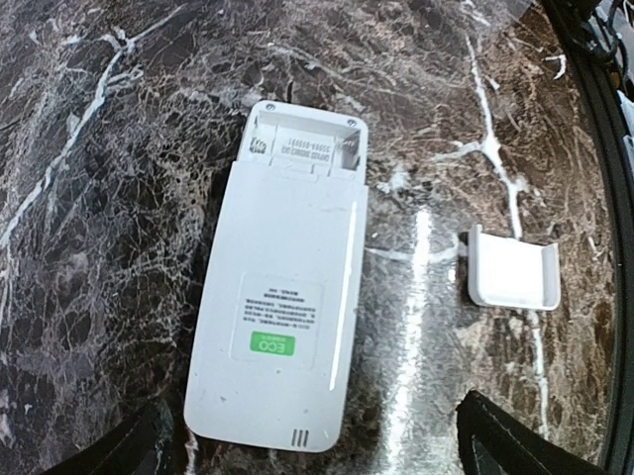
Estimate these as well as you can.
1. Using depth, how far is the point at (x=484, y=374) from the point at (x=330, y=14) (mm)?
220 millimetres
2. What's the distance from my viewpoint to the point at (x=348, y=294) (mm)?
118 millimetres
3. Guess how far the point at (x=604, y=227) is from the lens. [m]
0.170 metres
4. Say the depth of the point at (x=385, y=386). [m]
0.127 metres
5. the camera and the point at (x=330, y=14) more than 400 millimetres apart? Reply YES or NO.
NO
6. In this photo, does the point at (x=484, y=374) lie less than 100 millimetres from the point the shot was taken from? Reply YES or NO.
NO
